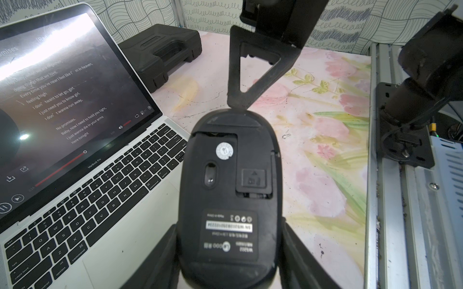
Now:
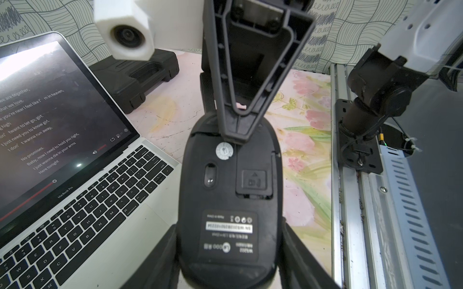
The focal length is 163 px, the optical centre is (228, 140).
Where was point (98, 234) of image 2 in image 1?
[123, 204]
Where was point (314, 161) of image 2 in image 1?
[348, 150]
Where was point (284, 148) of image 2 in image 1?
[313, 134]
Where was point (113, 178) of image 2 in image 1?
[137, 153]
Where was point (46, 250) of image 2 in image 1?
[78, 214]
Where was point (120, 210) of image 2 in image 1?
[143, 184]
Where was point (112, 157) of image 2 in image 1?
[137, 133]
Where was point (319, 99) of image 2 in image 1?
[356, 82]
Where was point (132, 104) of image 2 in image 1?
[156, 83]
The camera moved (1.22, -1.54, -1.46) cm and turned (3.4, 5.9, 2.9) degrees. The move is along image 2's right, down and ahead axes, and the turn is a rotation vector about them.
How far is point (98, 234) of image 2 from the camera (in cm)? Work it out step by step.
Match in image 1: (123, 204)
Lens distortion: small, but non-square pixels can throw off triangulation
Estimated depth ≈ 23.8 cm
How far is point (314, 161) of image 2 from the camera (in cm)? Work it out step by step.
Match in image 1: (348, 150)
Lens distortion: small
Corrected for the turn = (348, 150) rotated by (-3.4, -5.9, -2.9) degrees = (325, 153)
Parallax in x = 325 - 314 = 11 px
Pixels from centre = 325 - 228 = 97 px
Depth = (focal length * move right - pixels from centre * move ahead) / parallax = (163 * 1.22 - 97 * (-1.46)) / 11 = (198.86 - (-141.62)) / 11 = 340.48 / 11 = 31.0 cm
